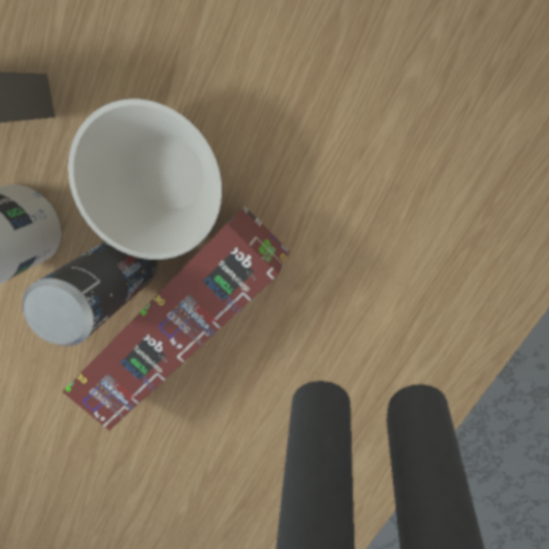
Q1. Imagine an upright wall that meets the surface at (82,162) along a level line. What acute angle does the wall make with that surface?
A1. Approximately 24°.

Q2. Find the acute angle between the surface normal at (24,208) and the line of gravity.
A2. Approximately 90°.

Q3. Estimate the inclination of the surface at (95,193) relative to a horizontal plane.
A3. Approximately 65°.

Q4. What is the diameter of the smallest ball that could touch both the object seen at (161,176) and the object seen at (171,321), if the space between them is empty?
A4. Approximately 0.5 cm.

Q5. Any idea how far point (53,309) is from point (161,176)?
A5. Approximately 15.6 cm.

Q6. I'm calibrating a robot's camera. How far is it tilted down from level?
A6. Approximately 69°.

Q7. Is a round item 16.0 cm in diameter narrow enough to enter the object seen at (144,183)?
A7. No.

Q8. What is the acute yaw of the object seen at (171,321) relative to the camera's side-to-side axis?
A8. Approximately 46°.

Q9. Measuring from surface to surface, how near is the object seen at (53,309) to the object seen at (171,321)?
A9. Approximately 1.3 cm.

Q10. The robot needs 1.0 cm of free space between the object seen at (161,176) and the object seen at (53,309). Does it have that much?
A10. No.

